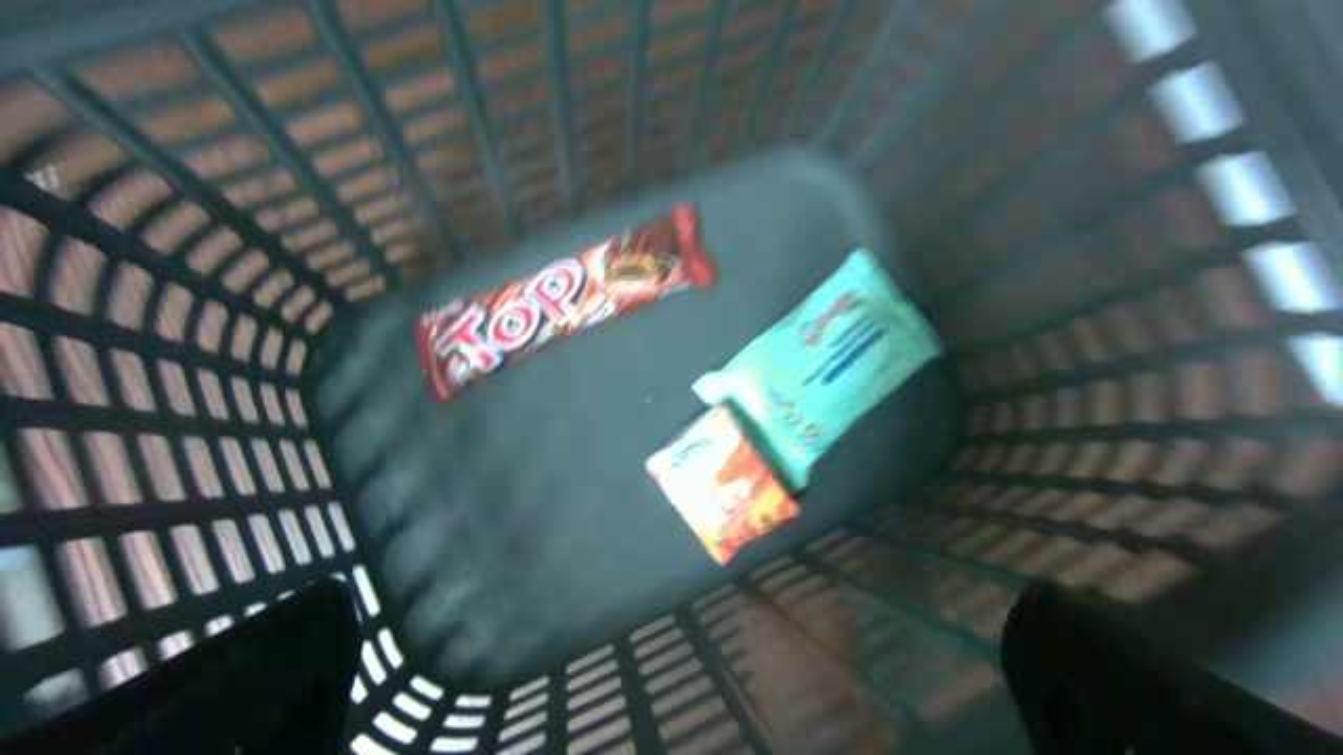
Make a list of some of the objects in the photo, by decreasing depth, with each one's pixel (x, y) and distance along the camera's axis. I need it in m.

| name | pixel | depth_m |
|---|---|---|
| teal snack packet | [800, 384] | 0.398 |
| red candy bar | [460, 340] | 0.382 |
| small orange packet | [710, 472] | 0.372 |
| dark plastic basket | [1119, 223] | 0.288 |

